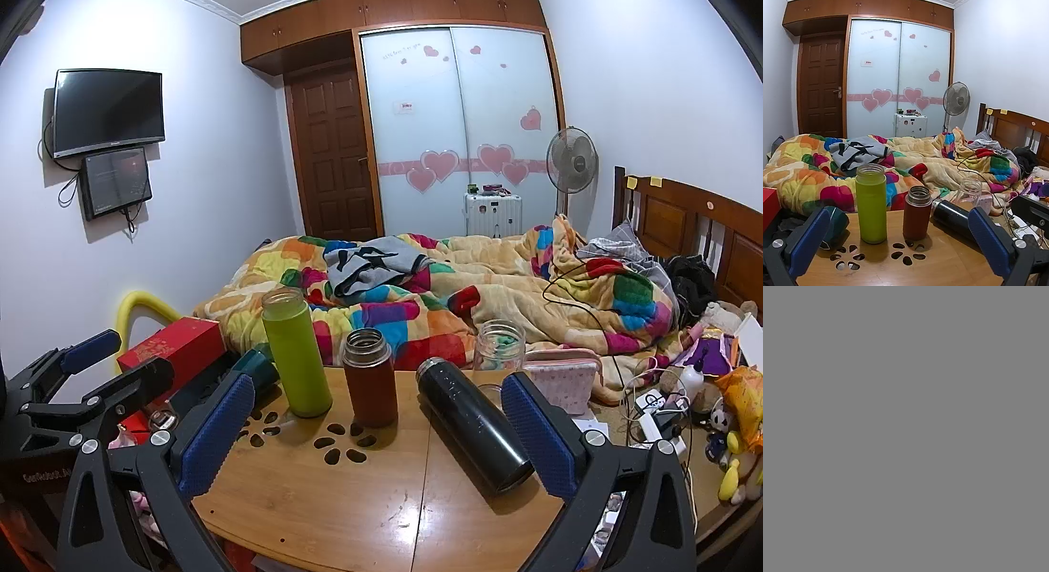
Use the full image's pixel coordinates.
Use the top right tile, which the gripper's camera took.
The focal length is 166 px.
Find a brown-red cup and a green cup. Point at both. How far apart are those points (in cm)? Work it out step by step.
Brown-red cup: at (916, 213), depth ≈ 33.6 cm
Green cup: at (871, 204), depth ≈ 31.5 cm
Difference in the image plane ≈ 9.5 cm
Depth difference = 33.6 - 31.5 = 2.1 cm
Distance = √(difference in the image plane² + depth difference²) = √(9.5² + 2.1²) = 9.7 cm
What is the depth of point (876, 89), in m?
2.10
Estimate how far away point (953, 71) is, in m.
2.17
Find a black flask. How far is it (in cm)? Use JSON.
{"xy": [950, 217], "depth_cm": 38.8}
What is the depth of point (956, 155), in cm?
104.0
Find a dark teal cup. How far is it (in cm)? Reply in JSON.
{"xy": [835, 224], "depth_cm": 33.0}
